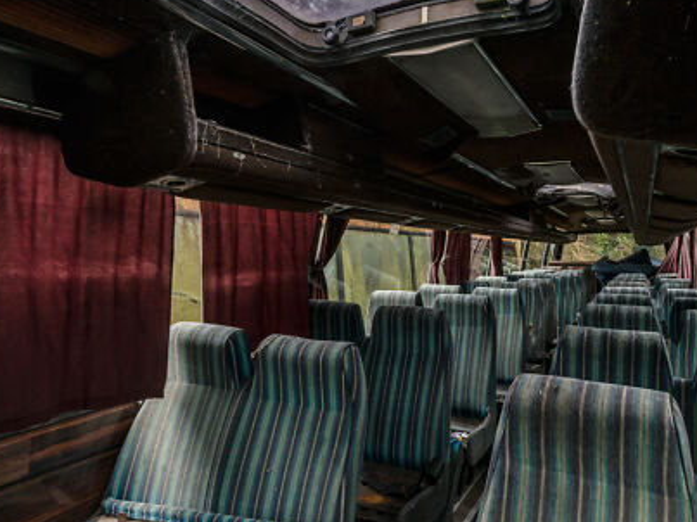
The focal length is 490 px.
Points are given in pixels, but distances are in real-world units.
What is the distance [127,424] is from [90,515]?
49cm

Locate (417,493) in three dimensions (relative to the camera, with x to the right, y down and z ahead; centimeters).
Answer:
(43, 140, 287)

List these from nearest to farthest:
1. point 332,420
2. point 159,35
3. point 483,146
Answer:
point 159,35, point 332,420, point 483,146

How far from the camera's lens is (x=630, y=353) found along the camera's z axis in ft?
6.90

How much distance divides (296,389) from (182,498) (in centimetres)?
76

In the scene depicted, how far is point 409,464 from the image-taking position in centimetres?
319

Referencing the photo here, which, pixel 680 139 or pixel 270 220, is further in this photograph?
pixel 270 220

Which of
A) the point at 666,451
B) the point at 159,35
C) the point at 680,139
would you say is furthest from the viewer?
the point at 159,35

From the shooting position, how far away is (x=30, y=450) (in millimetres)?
2655

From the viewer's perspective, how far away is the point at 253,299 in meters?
3.57

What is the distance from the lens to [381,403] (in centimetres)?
336

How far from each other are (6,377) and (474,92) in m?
2.40

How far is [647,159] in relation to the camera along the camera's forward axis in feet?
4.77

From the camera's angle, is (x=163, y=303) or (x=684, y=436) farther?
(x=163, y=303)

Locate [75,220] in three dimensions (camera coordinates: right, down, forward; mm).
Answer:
(-1213, -182, 2414)

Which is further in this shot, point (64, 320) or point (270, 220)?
point (270, 220)

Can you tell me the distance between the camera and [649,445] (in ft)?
4.03

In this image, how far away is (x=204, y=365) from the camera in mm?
2651

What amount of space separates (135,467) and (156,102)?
1869 millimetres

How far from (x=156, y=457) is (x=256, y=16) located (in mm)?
2128

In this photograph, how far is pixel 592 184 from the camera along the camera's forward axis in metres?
5.20

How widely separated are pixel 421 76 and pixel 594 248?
19458mm

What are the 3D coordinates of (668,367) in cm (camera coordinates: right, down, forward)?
(148, 49, 205)
